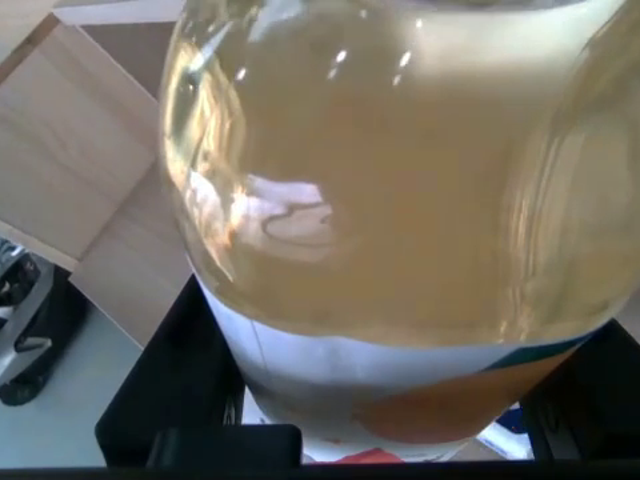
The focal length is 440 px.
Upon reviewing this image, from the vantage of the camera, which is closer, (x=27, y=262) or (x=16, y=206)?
(x=16, y=206)

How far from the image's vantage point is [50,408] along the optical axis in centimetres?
162.4

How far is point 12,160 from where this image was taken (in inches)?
24.86

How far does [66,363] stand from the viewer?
5.641 ft

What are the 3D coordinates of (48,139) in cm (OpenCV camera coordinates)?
(-40.6, -15.1, 65.4)

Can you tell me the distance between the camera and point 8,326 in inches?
64.21

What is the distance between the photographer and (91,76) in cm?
66.5

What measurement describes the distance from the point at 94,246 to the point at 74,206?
7.7 centimetres

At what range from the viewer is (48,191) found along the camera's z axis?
676 millimetres

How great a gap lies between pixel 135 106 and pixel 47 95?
127mm

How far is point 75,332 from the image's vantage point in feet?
5.83

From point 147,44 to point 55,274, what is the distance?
4.281ft

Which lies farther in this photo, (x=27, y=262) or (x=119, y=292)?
(x=27, y=262)

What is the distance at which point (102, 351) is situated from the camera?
1682mm

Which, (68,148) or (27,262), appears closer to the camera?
(68,148)

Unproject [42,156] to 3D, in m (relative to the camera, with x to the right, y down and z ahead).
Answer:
(-0.416, -0.125, 0.655)

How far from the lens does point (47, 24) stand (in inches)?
24.01

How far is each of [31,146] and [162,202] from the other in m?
0.20

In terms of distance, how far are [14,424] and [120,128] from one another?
5.039 ft

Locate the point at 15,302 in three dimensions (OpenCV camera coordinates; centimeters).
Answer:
(-117.8, 24.1, 169.5)

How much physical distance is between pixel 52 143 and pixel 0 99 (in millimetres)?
83
